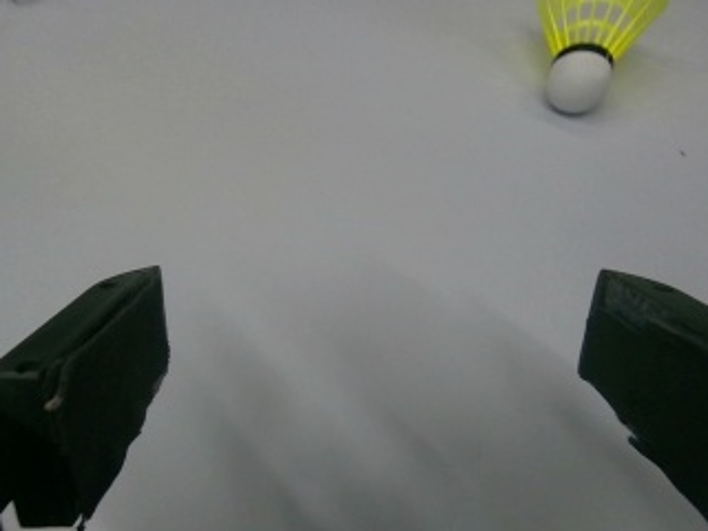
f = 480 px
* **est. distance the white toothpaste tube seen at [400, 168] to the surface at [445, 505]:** no white toothpaste tube in view
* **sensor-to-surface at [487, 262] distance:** 17.6cm
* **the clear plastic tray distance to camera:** not in frame
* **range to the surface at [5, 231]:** 18.1cm
